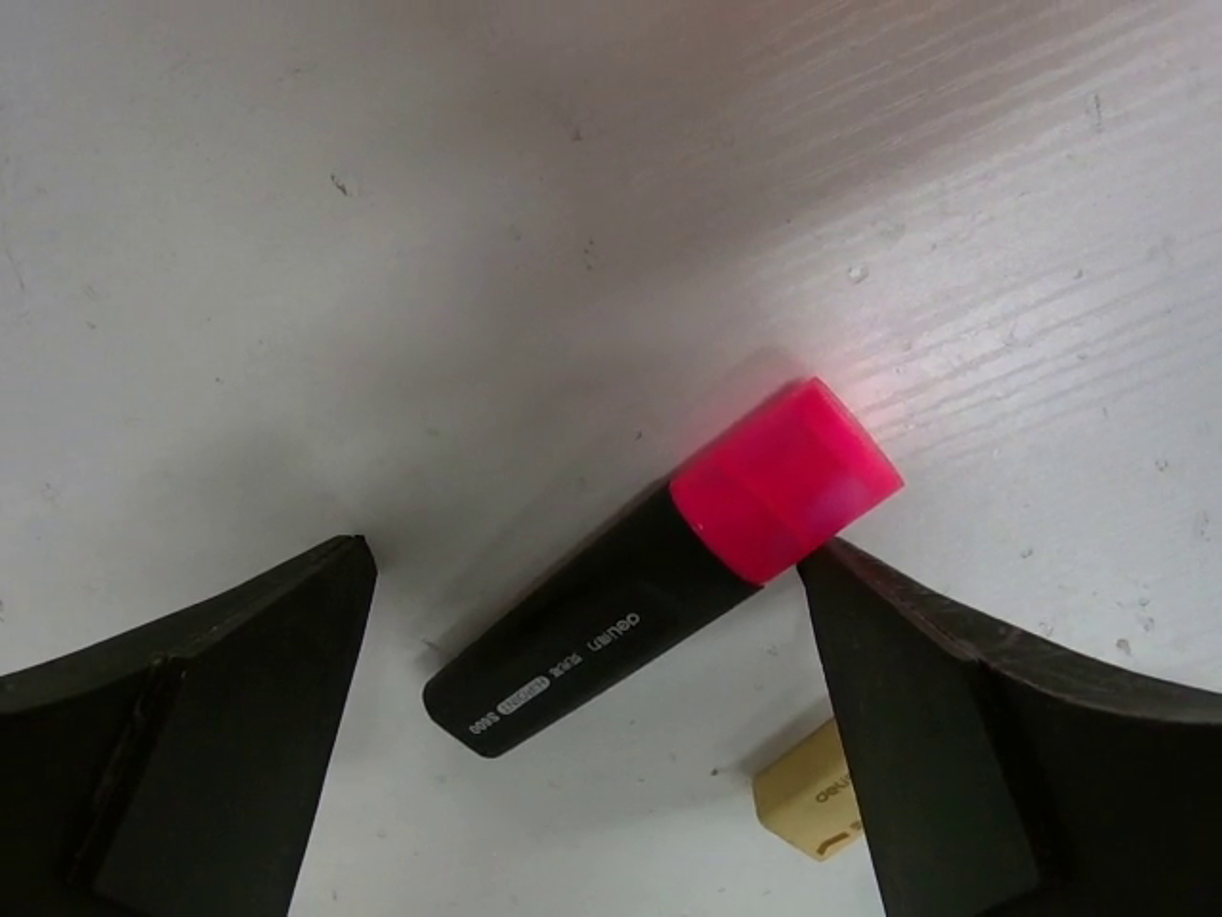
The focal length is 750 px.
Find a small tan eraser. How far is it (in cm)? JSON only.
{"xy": [804, 793], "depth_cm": 16.3}
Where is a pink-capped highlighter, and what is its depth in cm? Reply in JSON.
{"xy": [795, 472], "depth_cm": 12.8}
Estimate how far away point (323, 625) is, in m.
0.126
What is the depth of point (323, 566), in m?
0.126
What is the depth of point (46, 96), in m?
0.115
